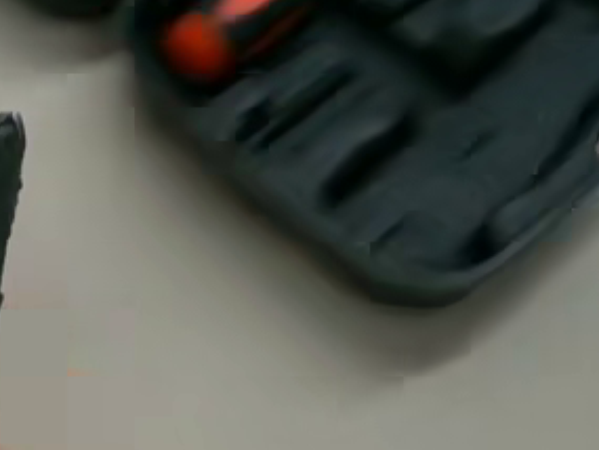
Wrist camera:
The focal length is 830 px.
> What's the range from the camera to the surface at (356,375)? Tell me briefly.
Estimated at 237 mm.
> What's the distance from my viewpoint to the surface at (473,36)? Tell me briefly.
About 289 mm from the camera.
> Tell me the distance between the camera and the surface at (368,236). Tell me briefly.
The depth is 244 mm.
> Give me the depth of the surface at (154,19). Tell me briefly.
The camera is 277 mm from the surface at (154,19).
